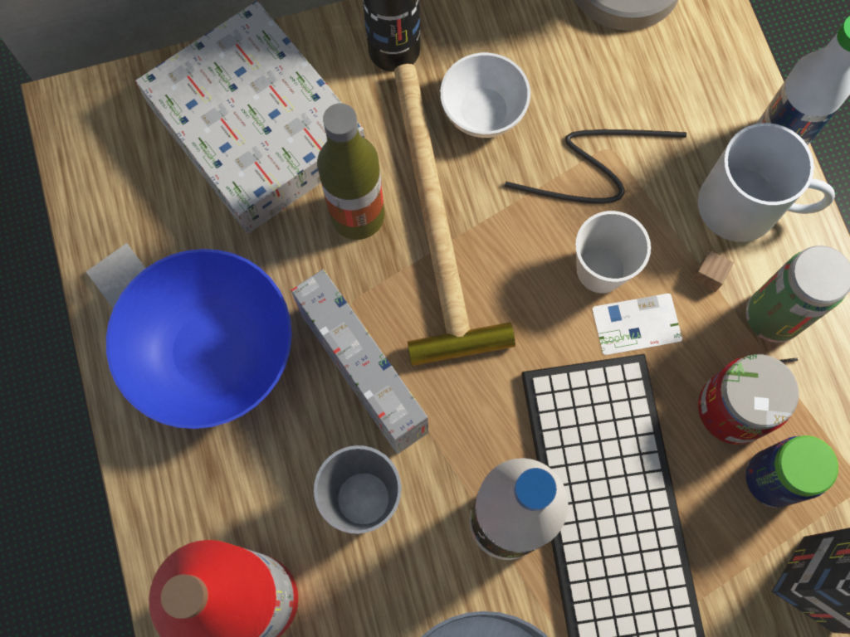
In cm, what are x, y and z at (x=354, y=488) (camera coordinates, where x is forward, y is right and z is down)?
(105.5, -7.1, 17.3)

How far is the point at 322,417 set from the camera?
1.079 m

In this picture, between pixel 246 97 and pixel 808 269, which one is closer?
pixel 808 269

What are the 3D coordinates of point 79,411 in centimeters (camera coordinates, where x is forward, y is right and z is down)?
(181.4, -60.4, 16.3)

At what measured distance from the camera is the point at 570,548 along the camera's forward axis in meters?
1.025

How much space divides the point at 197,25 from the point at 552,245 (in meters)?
0.531

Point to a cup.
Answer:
[357, 489]

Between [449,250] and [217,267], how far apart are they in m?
0.245

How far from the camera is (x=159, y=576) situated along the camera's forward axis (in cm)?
79.7

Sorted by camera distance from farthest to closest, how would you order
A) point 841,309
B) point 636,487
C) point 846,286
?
1. point 841,309
2. point 636,487
3. point 846,286

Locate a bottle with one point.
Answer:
(350, 176)

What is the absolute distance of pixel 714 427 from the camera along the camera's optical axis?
1.045 metres

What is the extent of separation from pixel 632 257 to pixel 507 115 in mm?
219

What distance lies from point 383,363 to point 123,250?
334 mm

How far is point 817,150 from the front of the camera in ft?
6.367

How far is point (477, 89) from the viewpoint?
3.854 ft

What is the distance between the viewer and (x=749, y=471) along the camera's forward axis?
1.044 m

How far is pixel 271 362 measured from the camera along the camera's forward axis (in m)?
1.070

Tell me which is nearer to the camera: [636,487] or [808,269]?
[808,269]
